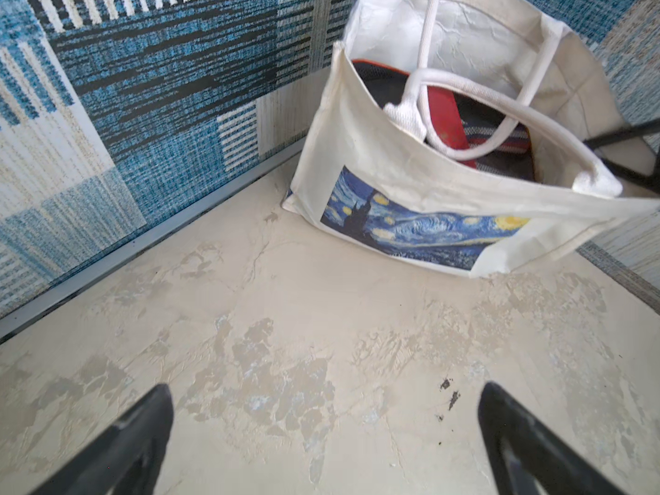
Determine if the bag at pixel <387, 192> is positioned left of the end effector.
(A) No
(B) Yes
(A)
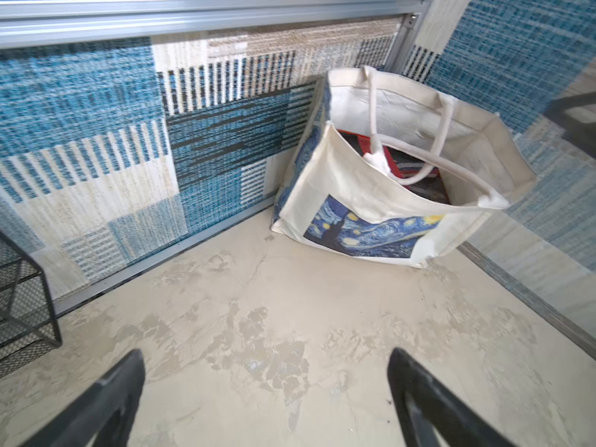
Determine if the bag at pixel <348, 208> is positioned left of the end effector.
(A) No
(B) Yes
(A)
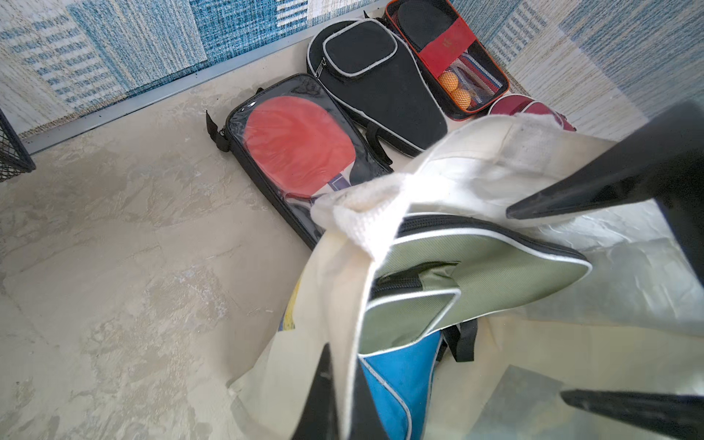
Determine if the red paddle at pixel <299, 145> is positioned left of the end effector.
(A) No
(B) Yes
(B)
